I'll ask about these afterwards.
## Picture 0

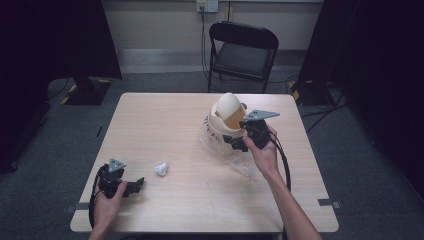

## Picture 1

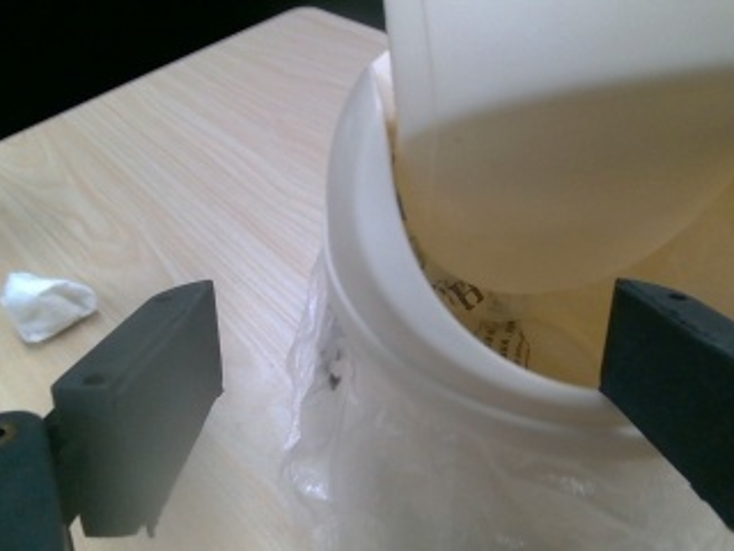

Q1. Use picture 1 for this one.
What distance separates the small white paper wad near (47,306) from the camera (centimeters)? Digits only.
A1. 27.7

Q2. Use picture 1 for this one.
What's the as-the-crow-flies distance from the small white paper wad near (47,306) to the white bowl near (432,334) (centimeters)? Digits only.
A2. 25.7

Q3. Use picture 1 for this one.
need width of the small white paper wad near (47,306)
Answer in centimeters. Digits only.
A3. 3.8

